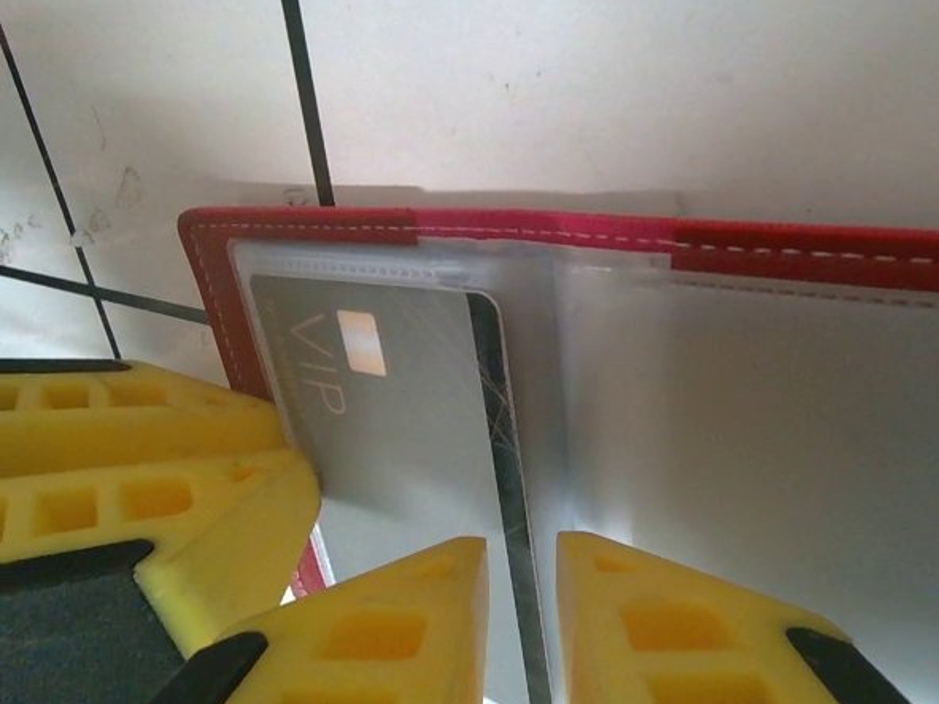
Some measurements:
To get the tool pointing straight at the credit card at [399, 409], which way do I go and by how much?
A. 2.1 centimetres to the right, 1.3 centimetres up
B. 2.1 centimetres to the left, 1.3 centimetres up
B

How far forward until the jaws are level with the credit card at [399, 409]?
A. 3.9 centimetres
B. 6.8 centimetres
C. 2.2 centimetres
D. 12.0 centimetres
C

